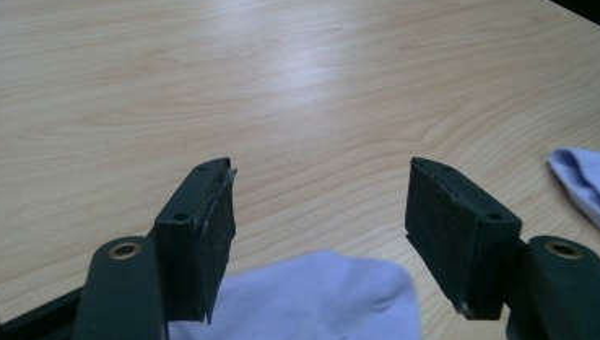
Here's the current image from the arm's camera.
**Question:** How much more distant than point 212,155 is point 337,113 (metres)? Use a full sentence.
**Answer:** The offset in depth of point 337,113 relative to point 212,155 is 0.042 m.

**Question:** How much more distant than point 433,322 is point 28,75 (metres)? Use a full sentence.
**Answer:** The offset in depth of point 28,75 relative to point 433,322 is 0.083 m.

**Question:** How much more distant than point 228,287 is point 326,114 (metres)? Use a full sentence.
**Answer:** The offset in depth of point 326,114 relative to point 228,287 is 0.107 m.

**Question:** What's the distance from my viewpoint to point 438,303 (metres)? Use a full sentence.
**Answer:** From where the picture was taken, point 438,303 is about 0.191 m away.

**Question:** How far is point 326,114 to point 433,322 (metres)? Use a full sentence.
**Answer:** Measured point to point, point 326,114 and point 433,322 are 0.160 m apart.

